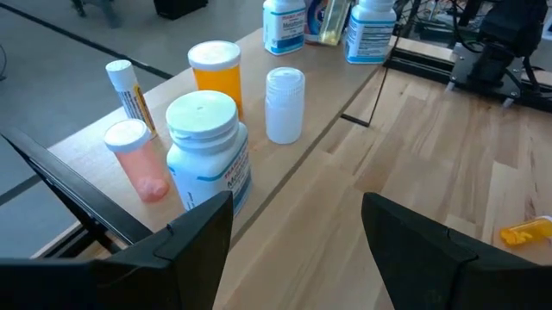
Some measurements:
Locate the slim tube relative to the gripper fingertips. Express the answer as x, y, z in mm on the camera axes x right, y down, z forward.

(-129, -72, 110)

